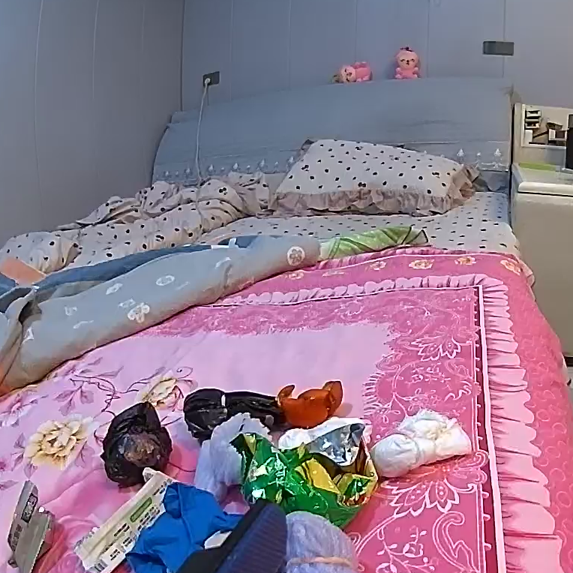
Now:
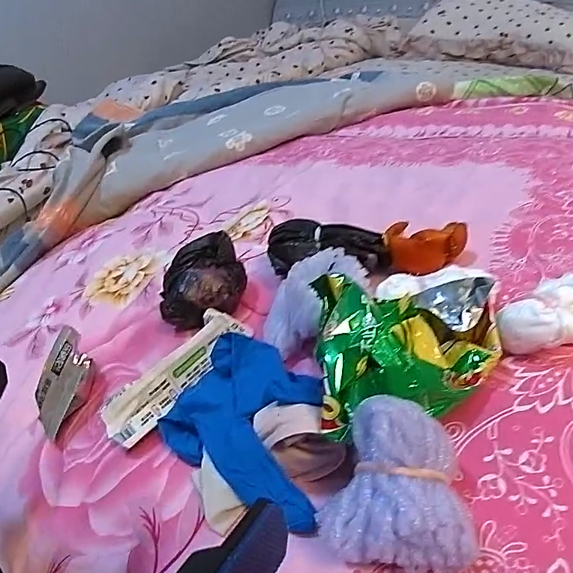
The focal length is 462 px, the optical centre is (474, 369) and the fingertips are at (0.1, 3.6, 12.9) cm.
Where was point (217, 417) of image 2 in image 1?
[175, 547]
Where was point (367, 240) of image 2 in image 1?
[264, 403]
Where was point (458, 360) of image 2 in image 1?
[347, 487]
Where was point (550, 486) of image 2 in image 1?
[429, 564]
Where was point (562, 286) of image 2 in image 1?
[417, 420]
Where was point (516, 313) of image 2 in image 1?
[385, 446]
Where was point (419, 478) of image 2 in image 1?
[331, 563]
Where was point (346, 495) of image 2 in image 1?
out of view
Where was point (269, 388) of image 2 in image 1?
[213, 521]
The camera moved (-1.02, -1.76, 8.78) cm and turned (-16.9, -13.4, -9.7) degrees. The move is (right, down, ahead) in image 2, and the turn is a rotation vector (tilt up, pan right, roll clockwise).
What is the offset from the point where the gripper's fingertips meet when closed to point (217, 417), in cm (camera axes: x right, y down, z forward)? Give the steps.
Same point in image 1: (175, 547)
Lens distortion: too large to triangulate
Depth by eye ≈ 20.8 cm
Right of the camera ≈ -13.1 cm
Down from the camera ≈ 2.4 cm
Offset = (right, down, depth) - fingertips = (-13.1, 2.4, 20.8) - (0.1, 3.6, 12.9) = (-13.2, -1.2, 7.9) cm
Between the fingers? no
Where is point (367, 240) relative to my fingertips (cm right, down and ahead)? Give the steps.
Same point in image 1: (264, 403)
Lens distortion: too large to triangulate
Depth by eye ≈ 34.5 cm
Right of the camera ≈ -8.3 cm
Down from the camera ≈ -10.1 cm
Offset = (right, down, depth) - fingertips = (-8.3, -10.1, 34.5) - (0.1, 3.6, 12.9) = (-8.4, -13.7, 21.6) cm
Between the fingers? no
